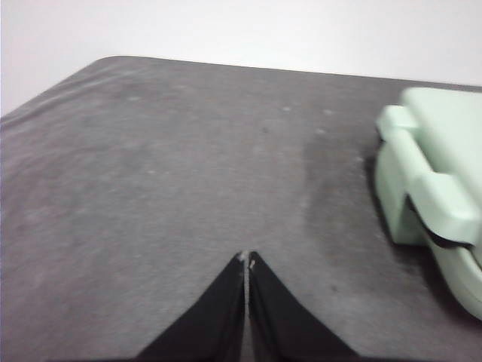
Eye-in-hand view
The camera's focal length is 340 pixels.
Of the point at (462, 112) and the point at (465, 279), the point at (465, 279) is lower.
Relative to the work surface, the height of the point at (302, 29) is 74 millimetres.
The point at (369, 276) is 0 millimetres above the work surface.
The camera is 208 millimetres above the work surface.
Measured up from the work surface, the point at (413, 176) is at 70 millimetres.
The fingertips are 112 millimetres off the work surface.
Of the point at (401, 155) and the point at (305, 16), the point at (401, 155) is lower.
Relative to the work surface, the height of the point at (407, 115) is 79 millimetres.
